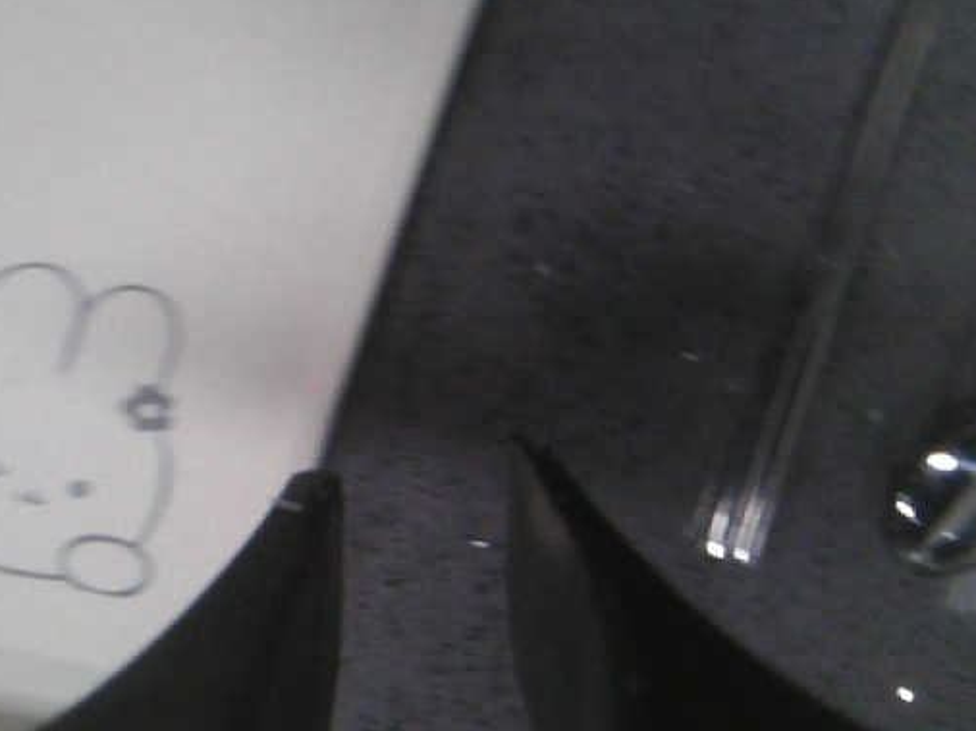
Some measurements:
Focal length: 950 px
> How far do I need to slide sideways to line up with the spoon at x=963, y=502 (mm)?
140 millimeters to the right.
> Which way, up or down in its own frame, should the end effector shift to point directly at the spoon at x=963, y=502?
Down.
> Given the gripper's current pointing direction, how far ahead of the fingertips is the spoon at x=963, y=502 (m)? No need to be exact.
0.12 meters.
